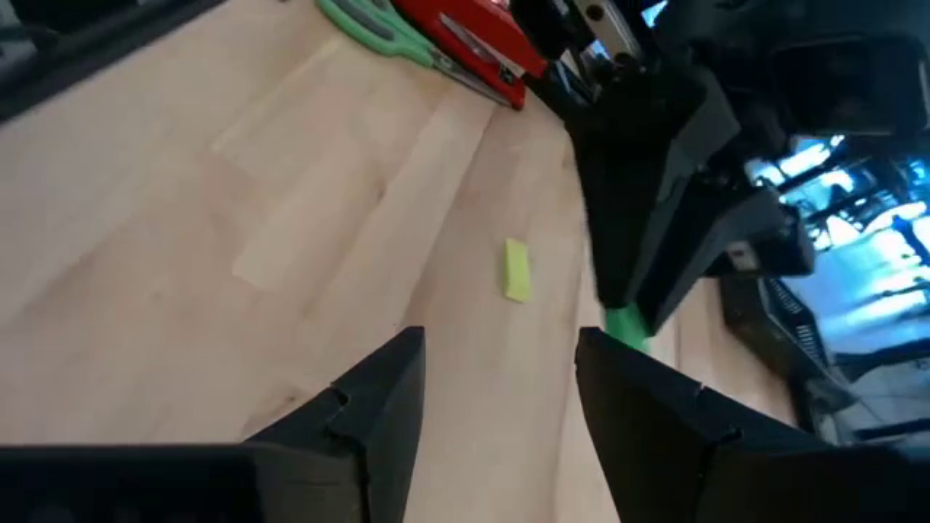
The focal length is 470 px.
Compute the distance along the gripper's forward axis from the finger tips to the yellow eraser at pixel <516, 272>.
A) 24.1 centimetres
B) 2.6 centimetres
C) 11.5 centimetres
D) 5.5 centimetres
Answer: A)
State whether the yellow eraser at pixel <516, 272> appears left or right of the gripper.
A) left
B) right
Answer: B)
